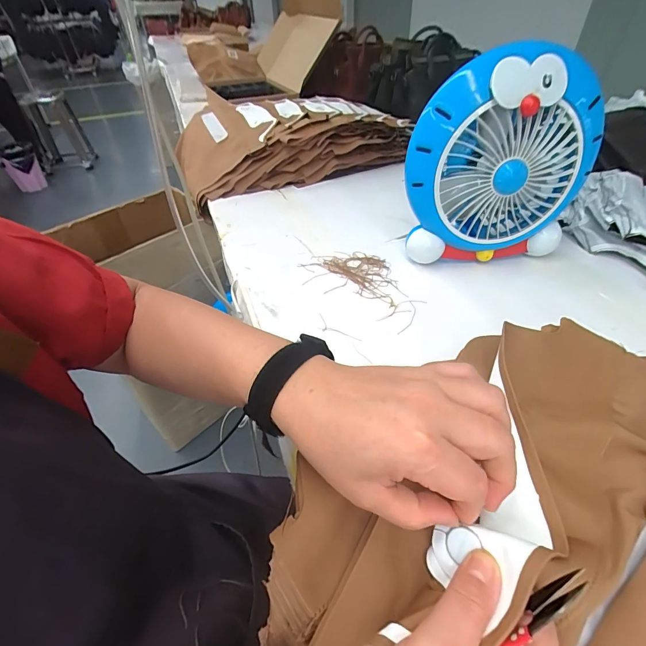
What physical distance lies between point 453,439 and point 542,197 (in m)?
0.463

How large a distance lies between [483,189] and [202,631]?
529 mm

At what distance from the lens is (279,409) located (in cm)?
22.8

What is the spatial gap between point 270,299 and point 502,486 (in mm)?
379

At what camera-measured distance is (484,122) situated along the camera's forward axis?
436 millimetres

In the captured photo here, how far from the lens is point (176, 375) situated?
284 mm

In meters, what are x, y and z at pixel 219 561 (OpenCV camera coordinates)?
(-0.090, 0.209, 0.319)

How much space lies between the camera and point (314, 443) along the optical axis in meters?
0.211

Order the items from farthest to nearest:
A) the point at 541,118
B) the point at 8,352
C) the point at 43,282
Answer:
1. the point at 541,118
2. the point at 43,282
3. the point at 8,352

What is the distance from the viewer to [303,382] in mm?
228

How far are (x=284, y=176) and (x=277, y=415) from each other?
0.772m

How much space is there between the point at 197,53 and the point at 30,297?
1.789 metres

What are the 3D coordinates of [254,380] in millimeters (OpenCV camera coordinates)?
(-45, 38, 241)

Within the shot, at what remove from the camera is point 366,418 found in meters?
0.199

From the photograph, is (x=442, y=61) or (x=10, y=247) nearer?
(x=10, y=247)

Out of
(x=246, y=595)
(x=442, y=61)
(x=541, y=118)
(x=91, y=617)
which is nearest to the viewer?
(x=91, y=617)

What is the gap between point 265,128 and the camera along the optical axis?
838mm

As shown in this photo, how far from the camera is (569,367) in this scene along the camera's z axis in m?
0.314

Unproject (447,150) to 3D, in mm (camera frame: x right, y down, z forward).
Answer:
(156, -217, 458)

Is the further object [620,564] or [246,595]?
[246,595]

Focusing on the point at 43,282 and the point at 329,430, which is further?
the point at 43,282

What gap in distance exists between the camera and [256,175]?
0.853 metres

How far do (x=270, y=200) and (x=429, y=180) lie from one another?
1.559 feet
